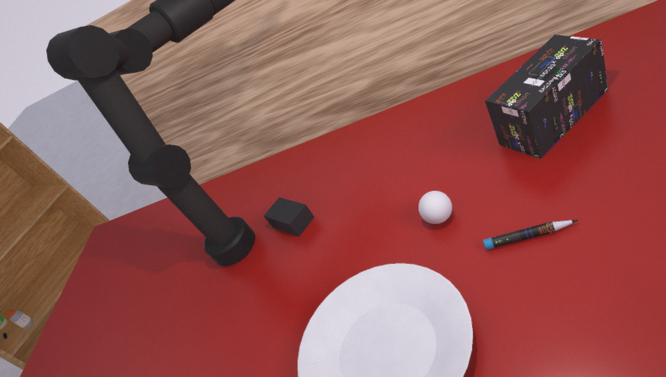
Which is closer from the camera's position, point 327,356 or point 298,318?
point 327,356

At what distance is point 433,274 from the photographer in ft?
1.740

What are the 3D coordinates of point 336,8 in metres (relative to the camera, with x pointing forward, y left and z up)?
(1.052, -0.007, 0.382)

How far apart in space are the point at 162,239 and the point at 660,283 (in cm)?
72.9

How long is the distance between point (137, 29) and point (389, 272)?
450 mm

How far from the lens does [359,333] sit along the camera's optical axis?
542mm

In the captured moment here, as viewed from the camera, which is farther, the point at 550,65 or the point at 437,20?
the point at 437,20

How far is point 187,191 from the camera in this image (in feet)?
2.157

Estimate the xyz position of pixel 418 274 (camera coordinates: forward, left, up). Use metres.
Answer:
(0.542, -0.094, -0.094)

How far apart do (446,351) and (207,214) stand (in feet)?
1.218

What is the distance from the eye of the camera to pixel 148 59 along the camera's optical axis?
2.151 feet

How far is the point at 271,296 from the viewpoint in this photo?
0.648 m

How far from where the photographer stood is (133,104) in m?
0.593

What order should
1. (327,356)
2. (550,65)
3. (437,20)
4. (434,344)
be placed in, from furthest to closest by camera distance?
(437,20)
(550,65)
(327,356)
(434,344)

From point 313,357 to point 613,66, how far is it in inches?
21.10

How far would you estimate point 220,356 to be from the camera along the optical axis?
2.019ft

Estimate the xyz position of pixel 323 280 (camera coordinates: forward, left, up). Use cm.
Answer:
(62.7, 1.2, -11.6)

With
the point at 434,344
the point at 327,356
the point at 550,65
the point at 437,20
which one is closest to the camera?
the point at 434,344

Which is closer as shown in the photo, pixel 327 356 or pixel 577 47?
pixel 327 356

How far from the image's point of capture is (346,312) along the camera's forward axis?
0.562 meters

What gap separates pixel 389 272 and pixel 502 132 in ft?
0.760

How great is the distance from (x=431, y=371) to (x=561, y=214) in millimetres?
220

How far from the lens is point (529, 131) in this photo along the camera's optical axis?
580 millimetres
